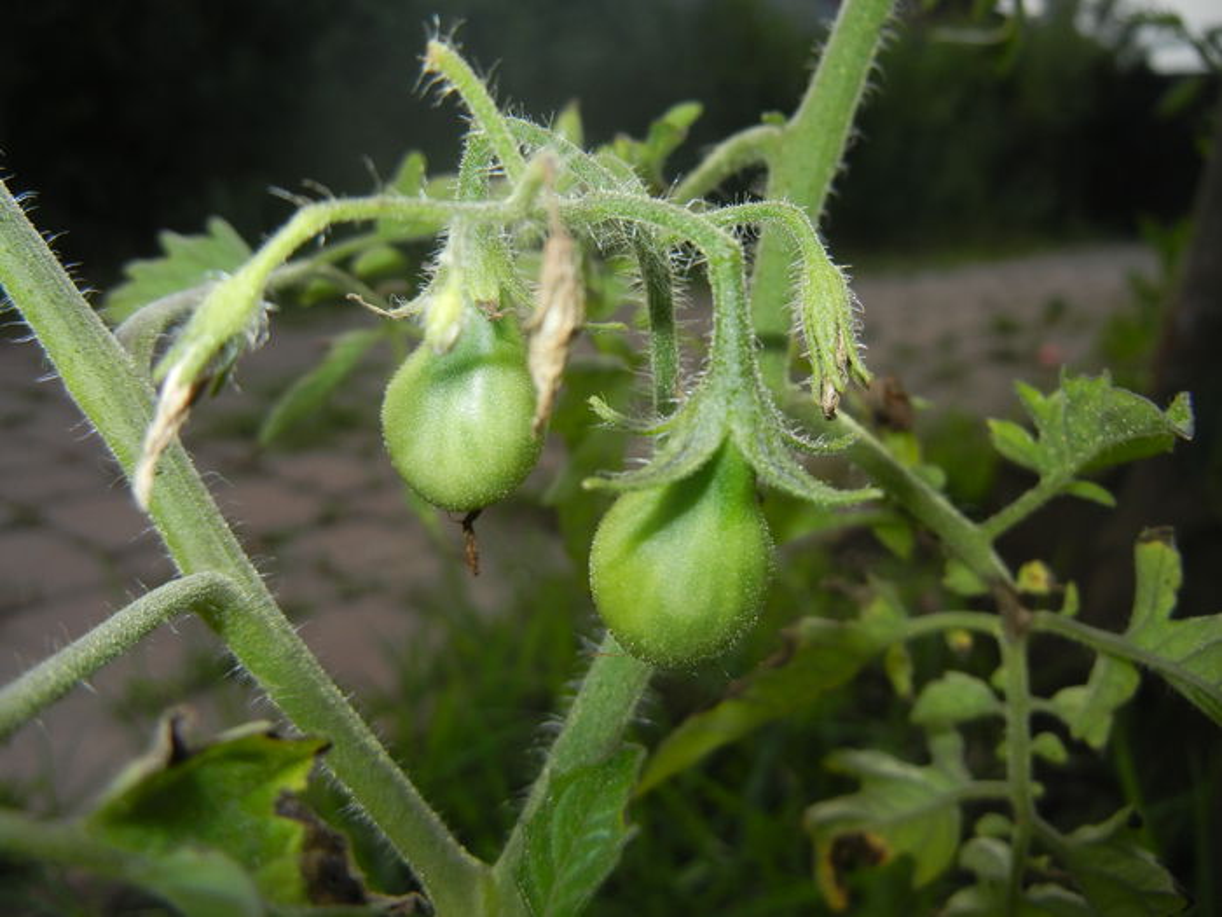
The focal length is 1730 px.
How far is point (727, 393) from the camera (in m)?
0.170
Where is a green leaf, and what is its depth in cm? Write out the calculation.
Location: (781, 687)
Edge pixels: (638, 788), (896, 606)
Size in pixels = sqrt((896 - 638)**2 + (788 - 606)**2) = 316 px
True size ~ 4.4 cm
Distance = focal length * true size / size in pixels = 1730 * 4.4 / 316 = 24.1 cm
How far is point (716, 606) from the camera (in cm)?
16.9
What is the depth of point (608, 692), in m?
0.211
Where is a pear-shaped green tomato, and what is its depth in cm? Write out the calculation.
Location: (683, 563)
Edge pixels: (632, 654), (741, 456)
Size in pixels = sqrt((741 - 632)**2 + (654 - 456)**2) = 226 px
True size ~ 2.2 cm
Distance = focal length * true size / size in pixels = 1730 * 2.2 / 226 = 16.8 cm
